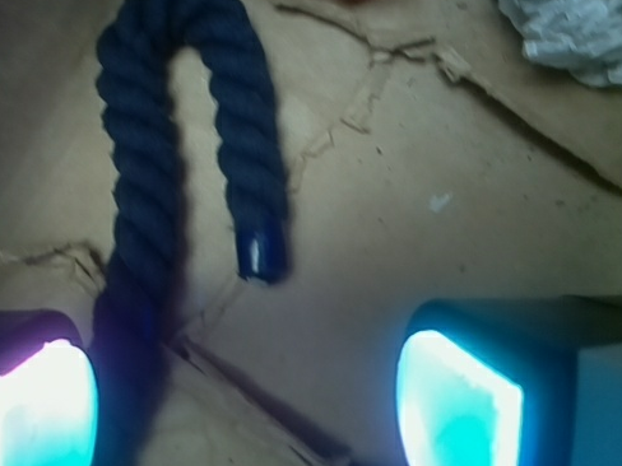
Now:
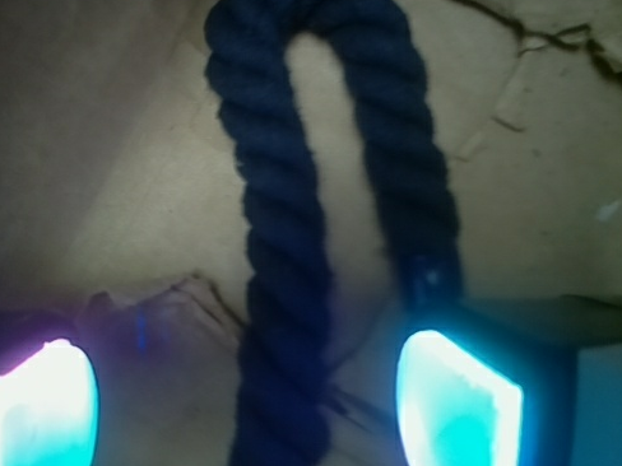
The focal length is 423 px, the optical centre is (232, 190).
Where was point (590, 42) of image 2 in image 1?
[433, 54]
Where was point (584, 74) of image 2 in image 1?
[429, 83]
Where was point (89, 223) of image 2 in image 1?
[4, 199]
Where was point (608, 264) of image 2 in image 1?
[438, 250]
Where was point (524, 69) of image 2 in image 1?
[371, 79]
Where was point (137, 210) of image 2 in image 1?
[42, 190]
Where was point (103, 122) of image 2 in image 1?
[17, 119]
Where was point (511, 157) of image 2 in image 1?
[355, 154]
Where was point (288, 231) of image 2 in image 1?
[143, 207]
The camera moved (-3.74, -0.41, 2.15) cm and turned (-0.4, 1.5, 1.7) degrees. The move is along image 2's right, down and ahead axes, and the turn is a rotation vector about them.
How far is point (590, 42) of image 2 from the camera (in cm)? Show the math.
In image 1: (433, 54)
Lens distortion: too large to triangulate
Depth by eye ≈ 10.0 cm
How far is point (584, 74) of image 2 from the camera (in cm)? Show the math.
In image 1: (429, 83)
Lens distortion: too large to triangulate
Depth by eye ≈ 10.1 cm
